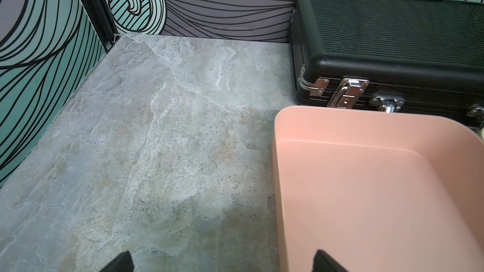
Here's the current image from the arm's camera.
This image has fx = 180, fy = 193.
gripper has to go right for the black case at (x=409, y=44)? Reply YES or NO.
YES

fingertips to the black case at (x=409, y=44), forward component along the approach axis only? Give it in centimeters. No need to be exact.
18cm

